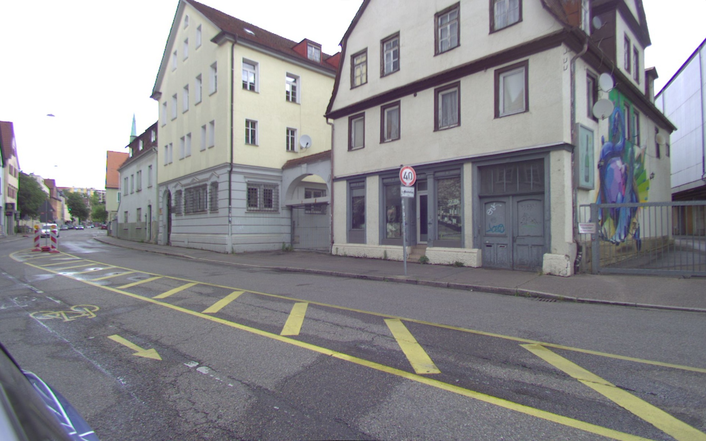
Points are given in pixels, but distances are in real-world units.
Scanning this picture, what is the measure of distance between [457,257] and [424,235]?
219 centimetres

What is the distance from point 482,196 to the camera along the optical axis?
40.2ft

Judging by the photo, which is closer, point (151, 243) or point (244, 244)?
point (244, 244)

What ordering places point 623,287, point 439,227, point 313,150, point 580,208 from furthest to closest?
point 313,150
point 439,227
point 580,208
point 623,287

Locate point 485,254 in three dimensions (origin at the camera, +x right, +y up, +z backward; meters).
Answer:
(4.60, -1.16, -12.27)

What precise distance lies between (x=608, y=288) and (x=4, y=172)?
197ft

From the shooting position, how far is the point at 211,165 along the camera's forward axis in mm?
20076

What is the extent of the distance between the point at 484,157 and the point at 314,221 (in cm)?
1254

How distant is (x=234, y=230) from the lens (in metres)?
19.0

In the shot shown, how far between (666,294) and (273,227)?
16837 mm

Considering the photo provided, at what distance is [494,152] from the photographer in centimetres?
1183

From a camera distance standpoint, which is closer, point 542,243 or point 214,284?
point 214,284

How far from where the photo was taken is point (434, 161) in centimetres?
1345

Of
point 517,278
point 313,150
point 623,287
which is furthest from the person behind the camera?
point 313,150

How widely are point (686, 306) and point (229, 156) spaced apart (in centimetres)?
1780

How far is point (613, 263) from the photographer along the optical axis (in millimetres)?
12675

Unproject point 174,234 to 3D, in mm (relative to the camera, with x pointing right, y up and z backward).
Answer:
(-11654, -976, -24754)

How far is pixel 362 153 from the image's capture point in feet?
53.1

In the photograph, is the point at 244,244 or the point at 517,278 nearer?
the point at 517,278

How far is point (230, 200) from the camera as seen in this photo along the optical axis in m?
18.8

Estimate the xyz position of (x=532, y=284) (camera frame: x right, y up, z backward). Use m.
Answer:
(4.73, -1.62, -9.39)

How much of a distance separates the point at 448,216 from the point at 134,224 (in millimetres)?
30512

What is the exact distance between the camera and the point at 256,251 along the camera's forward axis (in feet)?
64.7
